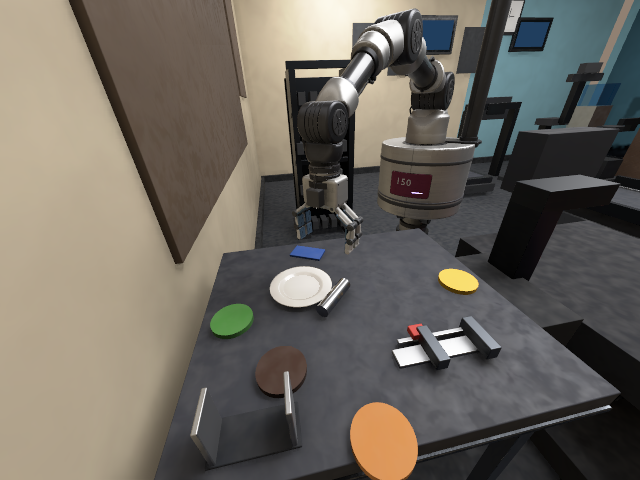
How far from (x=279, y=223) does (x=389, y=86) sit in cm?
312.5

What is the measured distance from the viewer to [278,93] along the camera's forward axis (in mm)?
3807

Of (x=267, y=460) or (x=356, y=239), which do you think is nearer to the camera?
(x=267, y=460)

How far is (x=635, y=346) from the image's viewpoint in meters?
0.689

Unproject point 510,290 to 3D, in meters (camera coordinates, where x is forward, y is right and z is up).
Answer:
(0.707, 0.555, -0.147)

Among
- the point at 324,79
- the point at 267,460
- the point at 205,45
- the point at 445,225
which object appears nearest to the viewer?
the point at 267,460

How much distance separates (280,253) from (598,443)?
128.1 centimetres

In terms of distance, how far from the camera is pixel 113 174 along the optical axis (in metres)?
0.434

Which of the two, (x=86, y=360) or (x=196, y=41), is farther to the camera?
(x=196, y=41)

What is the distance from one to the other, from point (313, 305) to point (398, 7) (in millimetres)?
4809

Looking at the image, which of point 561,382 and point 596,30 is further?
point 596,30

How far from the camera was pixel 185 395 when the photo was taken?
40.7 centimetres

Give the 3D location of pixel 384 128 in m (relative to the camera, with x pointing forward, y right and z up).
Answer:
(4.355, 1.158, 2.002)

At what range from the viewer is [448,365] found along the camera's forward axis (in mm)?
416

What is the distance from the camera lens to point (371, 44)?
0.471 metres

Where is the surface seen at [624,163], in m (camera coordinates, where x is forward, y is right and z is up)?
(3.748, 4.704, 1.182)

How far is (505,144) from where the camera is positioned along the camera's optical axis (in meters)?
3.060

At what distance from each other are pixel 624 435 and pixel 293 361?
1291 millimetres

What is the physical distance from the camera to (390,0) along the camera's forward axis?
3515 millimetres

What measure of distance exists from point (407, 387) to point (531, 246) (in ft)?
1.933

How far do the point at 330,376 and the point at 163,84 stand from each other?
81.5 cm

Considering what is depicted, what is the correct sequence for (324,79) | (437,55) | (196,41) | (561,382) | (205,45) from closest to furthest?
(561,382), (196,41), (205,45), (324,79), (437,55)

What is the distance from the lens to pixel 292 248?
80.8cm
